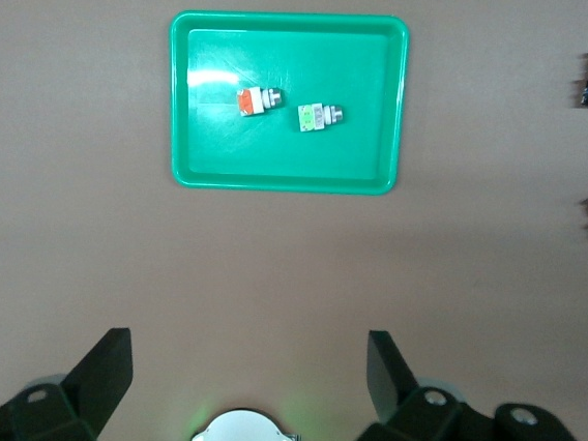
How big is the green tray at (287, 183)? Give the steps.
Physical size ≈ 33.8 cm
Opposite edges: (170, 100), (403, 106)
Size in pixels = √((403 - 170)² + (106 - 100)²) = 233 px
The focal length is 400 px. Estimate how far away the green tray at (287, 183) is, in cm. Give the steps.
Depth = focal length × physical size / size in pixels = 400 × 33.8 / 233 = 58.0 cm
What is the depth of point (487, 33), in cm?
57.3
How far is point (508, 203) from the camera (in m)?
0.624
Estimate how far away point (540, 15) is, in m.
0.566
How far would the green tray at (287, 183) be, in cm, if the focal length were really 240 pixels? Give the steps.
Depth = focal length × physical size / size in pixels = 240 × 33.8 / 233 = 34.8 cm
